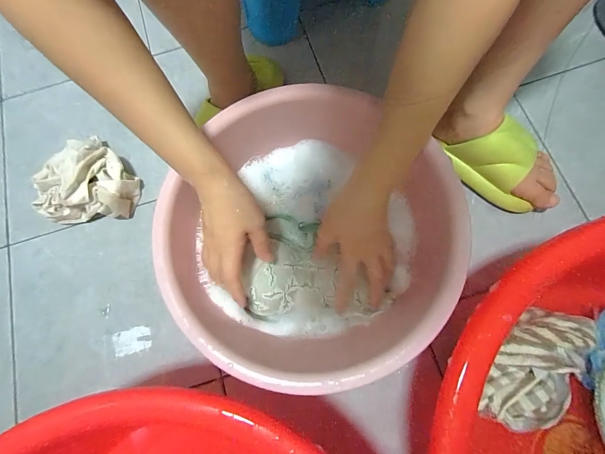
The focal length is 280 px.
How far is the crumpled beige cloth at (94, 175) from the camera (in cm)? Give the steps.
Opposite edges: (31, 180), (141, 180)
True size ≈ 17.9 cm
Size in the image = 141 - 31 = 110 px
Depth = focal length × true size / size in the image = 280 × 17.9 / 110 = 45.6 cm
